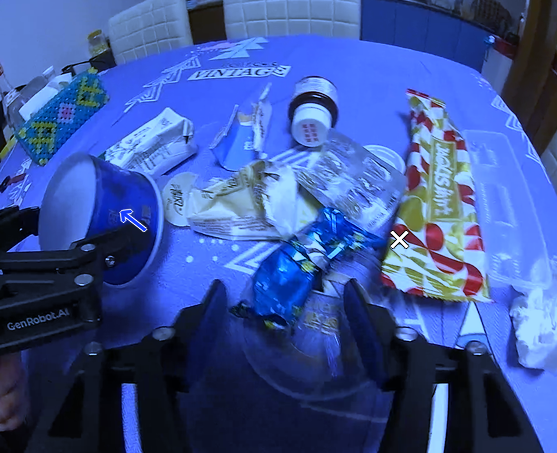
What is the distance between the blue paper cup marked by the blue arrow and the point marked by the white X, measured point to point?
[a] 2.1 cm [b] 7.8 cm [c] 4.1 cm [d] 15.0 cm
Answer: d
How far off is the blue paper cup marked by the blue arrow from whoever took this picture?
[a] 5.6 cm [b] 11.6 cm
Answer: b
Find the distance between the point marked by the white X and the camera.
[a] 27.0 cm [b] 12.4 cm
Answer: b
